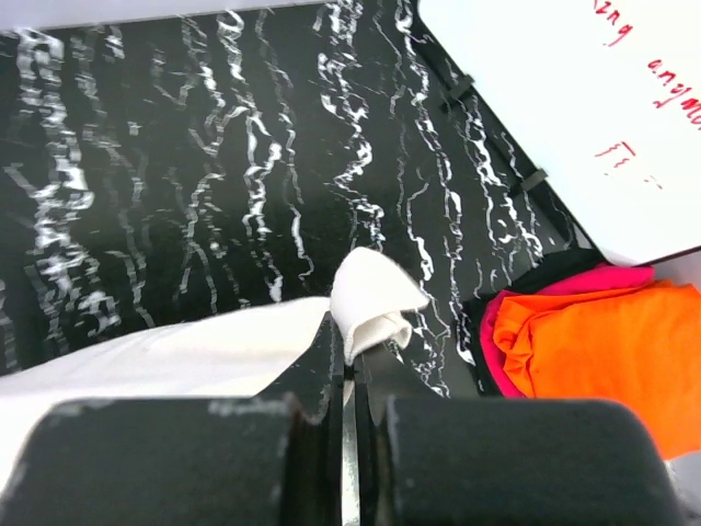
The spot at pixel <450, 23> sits 50 centimeters from the camera.
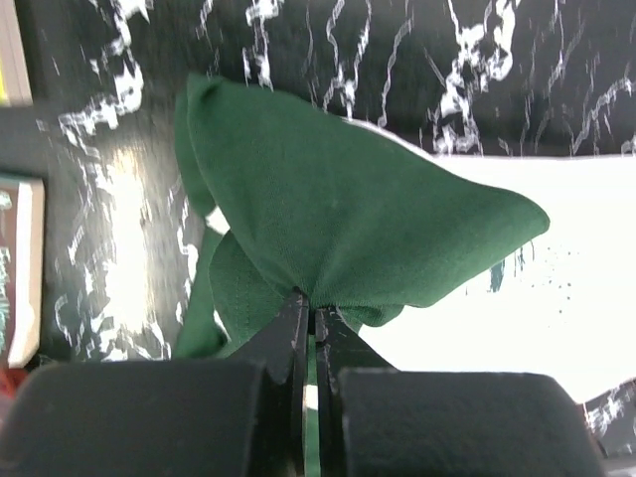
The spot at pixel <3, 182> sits 24 centimeters from the camera.
